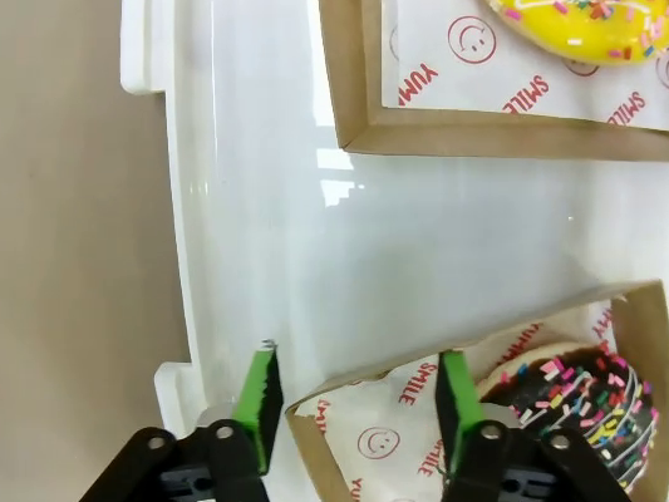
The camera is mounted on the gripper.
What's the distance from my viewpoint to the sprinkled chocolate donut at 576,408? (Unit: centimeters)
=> about 14.5 centimeters
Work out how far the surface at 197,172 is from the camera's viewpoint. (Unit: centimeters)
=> about 15.3 centimeters
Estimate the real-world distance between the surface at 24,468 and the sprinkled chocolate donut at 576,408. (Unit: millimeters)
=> about 309 millimeters
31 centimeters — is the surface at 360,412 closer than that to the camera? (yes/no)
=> yes
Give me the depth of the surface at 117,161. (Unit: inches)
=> about 6.7 inches
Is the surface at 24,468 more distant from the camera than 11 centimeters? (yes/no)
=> yes
